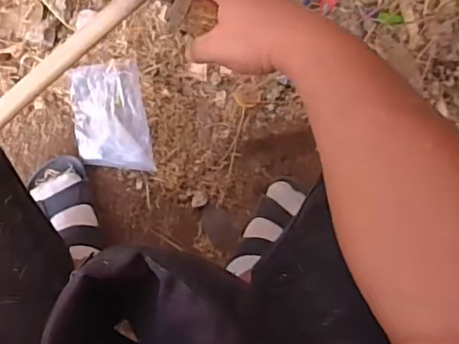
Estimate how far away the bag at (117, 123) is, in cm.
79.7
